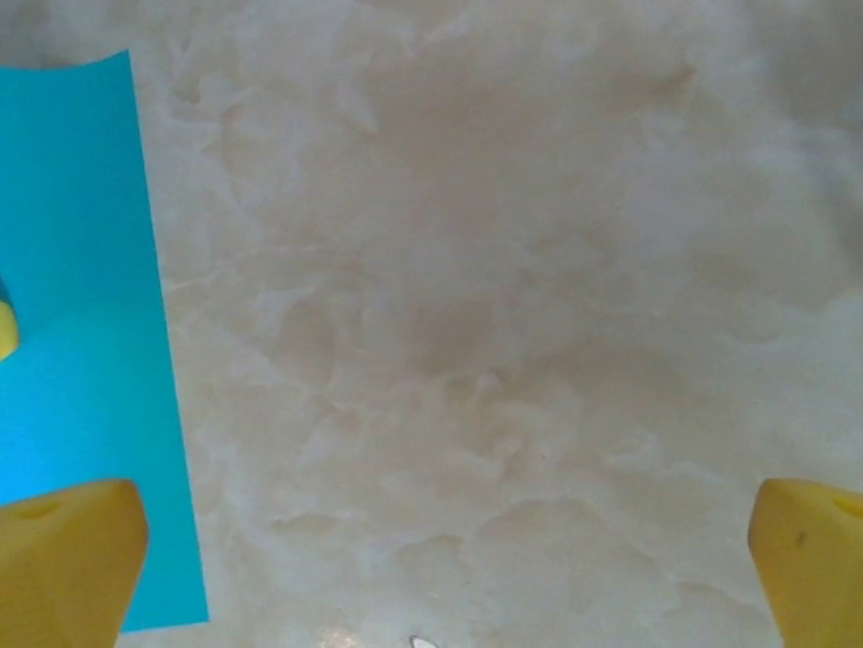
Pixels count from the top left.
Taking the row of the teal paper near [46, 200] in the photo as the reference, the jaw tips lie below it.
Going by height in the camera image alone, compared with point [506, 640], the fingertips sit higher.
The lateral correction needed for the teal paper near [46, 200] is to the left.
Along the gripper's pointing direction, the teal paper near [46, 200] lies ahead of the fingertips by 0.15 metres.
